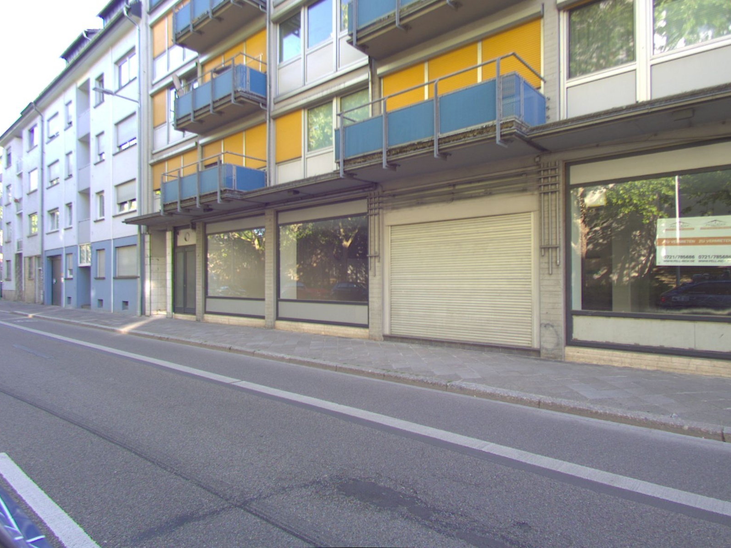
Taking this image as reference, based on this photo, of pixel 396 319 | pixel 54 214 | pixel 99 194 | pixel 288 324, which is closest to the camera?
pixel 396 319

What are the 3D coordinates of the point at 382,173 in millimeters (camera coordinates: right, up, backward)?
(356, 2040, -9555)

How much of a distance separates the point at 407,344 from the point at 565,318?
11.2 feet

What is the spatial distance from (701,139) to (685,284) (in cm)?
1425

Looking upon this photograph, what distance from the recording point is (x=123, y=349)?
1080 centimetres

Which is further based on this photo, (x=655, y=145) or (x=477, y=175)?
(x=477, y=175)

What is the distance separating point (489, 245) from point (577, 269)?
1.62 metres

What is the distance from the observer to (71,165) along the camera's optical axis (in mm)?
25621

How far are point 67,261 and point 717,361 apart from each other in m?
29.3

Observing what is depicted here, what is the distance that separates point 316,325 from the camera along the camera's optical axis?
39.4 ft

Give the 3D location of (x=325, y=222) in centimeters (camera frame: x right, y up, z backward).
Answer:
(-110, 136, -1236)

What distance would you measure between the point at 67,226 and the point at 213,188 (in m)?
18.5

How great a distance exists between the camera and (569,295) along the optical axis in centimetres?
790

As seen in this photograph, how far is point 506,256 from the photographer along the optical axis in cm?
860

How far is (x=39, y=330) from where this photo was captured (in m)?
15.8

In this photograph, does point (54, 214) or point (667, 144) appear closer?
point (667, 144)

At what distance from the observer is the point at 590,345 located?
7642mm

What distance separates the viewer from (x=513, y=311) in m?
8.50

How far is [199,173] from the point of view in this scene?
15.8 meters

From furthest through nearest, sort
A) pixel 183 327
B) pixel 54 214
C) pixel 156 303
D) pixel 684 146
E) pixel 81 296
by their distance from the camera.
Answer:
pixel 54 214
pixel 81 296
pixel 156 303
pixel 183 327
pixel 684 146

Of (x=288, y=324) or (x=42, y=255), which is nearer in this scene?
(x=288, y=324)

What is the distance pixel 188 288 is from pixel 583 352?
1314cm

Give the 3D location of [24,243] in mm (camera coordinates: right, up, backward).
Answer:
(-23971, 2113, -31763)
